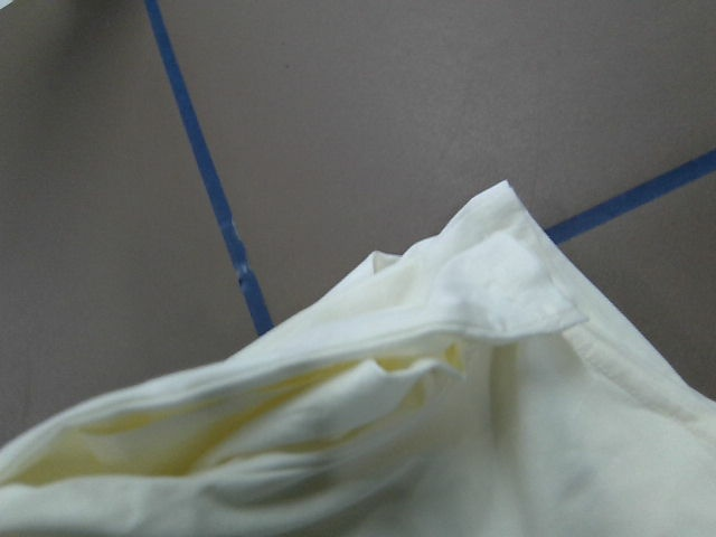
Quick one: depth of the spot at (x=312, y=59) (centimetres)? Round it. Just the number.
34
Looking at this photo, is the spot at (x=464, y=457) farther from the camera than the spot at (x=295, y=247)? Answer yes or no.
no
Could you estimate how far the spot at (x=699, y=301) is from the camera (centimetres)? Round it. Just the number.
23
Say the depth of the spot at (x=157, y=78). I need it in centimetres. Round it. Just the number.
36
